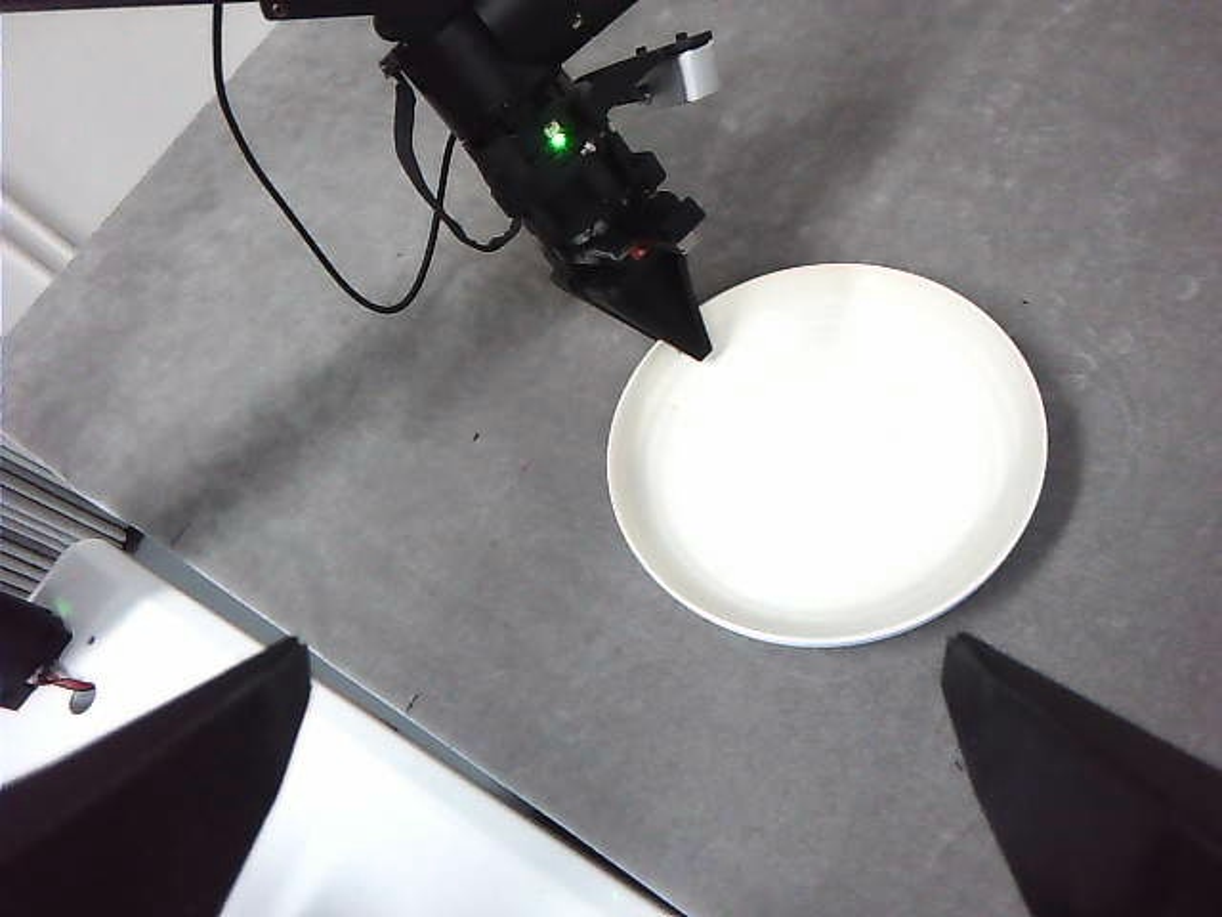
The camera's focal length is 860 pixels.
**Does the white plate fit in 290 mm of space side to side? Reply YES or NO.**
YES

